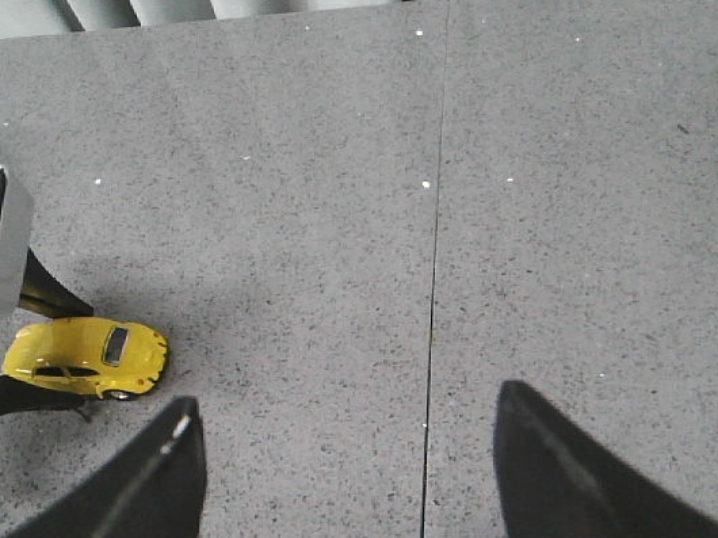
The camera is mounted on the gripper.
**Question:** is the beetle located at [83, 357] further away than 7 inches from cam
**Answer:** yes

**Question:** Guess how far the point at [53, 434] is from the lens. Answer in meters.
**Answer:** It's about 0.405 meters away.

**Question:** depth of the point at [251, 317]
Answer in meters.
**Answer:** Roughly 0.433 meters.

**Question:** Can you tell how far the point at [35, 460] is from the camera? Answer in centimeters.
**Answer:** 39.6 centimeters.

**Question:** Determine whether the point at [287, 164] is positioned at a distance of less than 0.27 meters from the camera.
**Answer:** no

